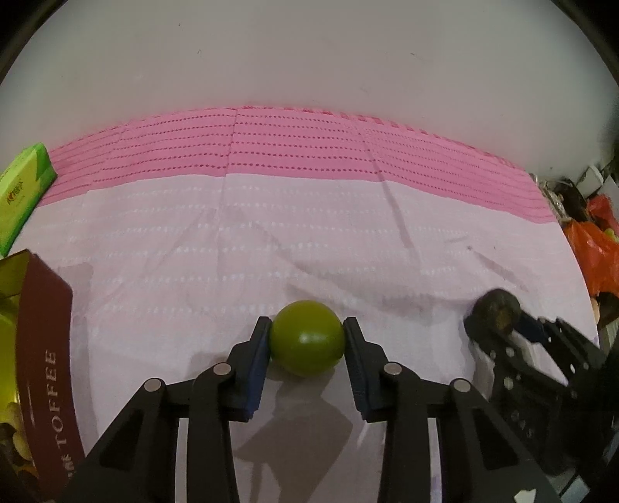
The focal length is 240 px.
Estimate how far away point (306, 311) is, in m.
0.10
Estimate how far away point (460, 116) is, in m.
0.28
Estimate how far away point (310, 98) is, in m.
0.26
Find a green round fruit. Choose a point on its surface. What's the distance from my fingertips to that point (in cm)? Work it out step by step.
Where the fingertips would meet: pixel (307, 324), depth ≈ 13.1 cm
Green round fruit: pixel (306, 341), depth ≈ 9.6 cm
Forward = object depth − fingertip depth = 9.6 − 13.1 = -3.5 cm
Right of the fingertips ≈ -0.1 cm
Down from the fingertips ≈ -0.2 cm
Distance = √(forward² + right² + down²) = √((-3.5)² + (-0.1)² + (-0.2)²) = 3.5 cm
